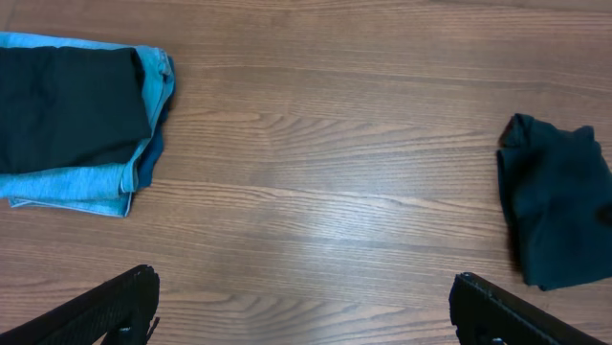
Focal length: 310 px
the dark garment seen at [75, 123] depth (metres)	0.397
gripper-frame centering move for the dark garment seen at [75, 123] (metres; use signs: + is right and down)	(-0.300, 0.045)
